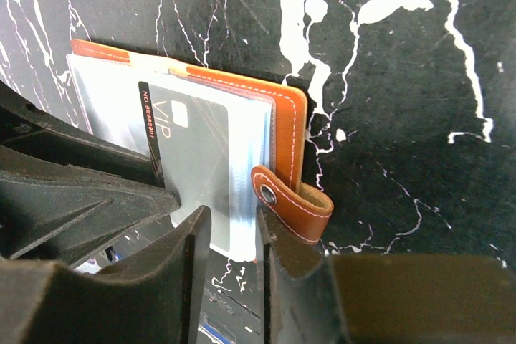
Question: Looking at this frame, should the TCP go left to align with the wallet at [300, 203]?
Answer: no

